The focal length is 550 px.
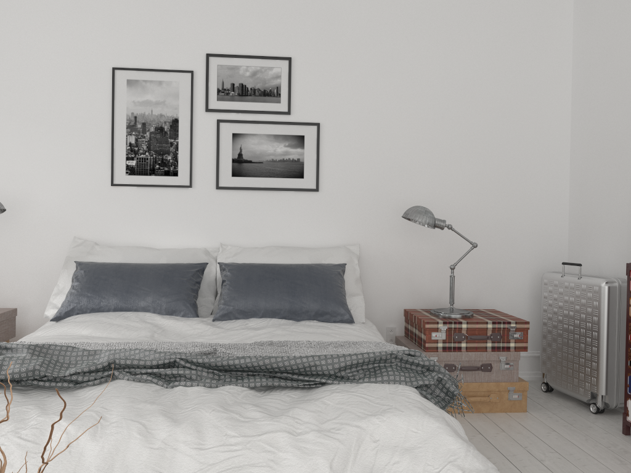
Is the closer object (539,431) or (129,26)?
(539,431)

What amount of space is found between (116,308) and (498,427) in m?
2.25

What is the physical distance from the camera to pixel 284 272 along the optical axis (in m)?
3.34

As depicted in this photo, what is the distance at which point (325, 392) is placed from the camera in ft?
6.17

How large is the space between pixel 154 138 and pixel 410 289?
2095 mm

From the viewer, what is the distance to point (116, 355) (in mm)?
2130

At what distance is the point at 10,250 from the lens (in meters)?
3.70

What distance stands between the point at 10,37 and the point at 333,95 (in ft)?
7.29

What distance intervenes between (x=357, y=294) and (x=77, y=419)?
2.16 m

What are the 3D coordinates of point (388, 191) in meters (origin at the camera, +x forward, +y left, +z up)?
(3.94, -0.53, 0.32)

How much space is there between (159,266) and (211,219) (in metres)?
0.62

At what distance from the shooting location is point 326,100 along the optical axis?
389 centimetres

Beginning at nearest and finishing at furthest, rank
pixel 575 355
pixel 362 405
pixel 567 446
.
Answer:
pixel 362 405 < pixel 567 446 < pixel 575 355

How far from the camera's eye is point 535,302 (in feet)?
13.3

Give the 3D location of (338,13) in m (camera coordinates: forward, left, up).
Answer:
(3.88, -0.16, 1.59)

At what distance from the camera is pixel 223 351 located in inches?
87.8

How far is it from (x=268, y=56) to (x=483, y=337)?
2361 millimetres

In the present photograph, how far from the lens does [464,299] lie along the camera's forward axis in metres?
4.00

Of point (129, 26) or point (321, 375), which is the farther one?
point (129, 26)

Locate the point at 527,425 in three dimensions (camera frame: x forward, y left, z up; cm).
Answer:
(309, -120, -107)

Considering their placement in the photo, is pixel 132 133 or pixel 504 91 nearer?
pixel 132 133

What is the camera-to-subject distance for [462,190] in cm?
399

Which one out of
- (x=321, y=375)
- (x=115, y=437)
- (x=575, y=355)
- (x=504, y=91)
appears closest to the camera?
(x=115, y=437)
